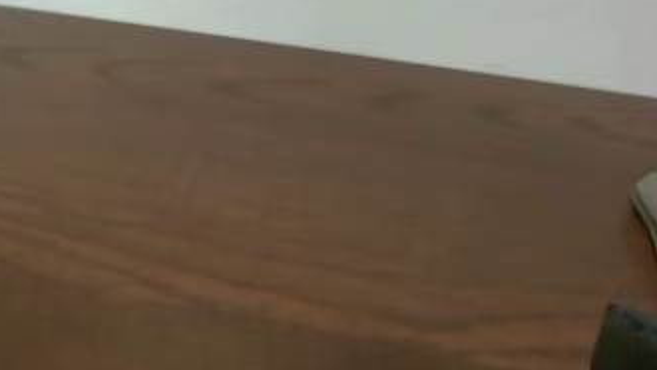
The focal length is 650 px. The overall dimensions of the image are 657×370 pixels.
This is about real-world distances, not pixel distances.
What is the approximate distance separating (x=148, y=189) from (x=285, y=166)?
96 mm

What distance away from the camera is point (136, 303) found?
1.077 feet

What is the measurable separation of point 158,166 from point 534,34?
14.02 inches

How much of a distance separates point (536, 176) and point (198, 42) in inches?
12.78

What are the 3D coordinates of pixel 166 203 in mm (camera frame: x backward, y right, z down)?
(-396, -101, 11)

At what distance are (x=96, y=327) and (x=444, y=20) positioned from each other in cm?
41.0

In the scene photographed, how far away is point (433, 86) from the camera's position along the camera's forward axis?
1.895 ft

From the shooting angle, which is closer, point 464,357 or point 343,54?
point 464,357

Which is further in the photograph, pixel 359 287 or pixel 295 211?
pixel 295 211

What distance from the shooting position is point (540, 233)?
420 mm

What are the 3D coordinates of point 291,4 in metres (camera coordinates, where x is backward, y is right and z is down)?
(-0.590, -0.035, -0.168)

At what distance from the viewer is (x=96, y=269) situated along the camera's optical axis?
344 mm

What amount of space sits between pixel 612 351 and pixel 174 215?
322 mm

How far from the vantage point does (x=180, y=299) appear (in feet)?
1.10

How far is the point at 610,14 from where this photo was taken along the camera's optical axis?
1.856 ft

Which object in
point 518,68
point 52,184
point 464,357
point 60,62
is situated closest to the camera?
point 464,357

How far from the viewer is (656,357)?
0.274 feet

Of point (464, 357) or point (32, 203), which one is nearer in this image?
point (464, 357)

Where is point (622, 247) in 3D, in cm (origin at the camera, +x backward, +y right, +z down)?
(-41.8, 17.9, 3.7)

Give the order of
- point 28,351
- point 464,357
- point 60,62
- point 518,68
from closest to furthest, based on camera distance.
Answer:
point 28,351 < point 464,357 < point 60,62 < point 518,68

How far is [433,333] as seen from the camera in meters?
0.34

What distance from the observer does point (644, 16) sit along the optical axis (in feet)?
1.85

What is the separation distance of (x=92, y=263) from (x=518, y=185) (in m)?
0.29
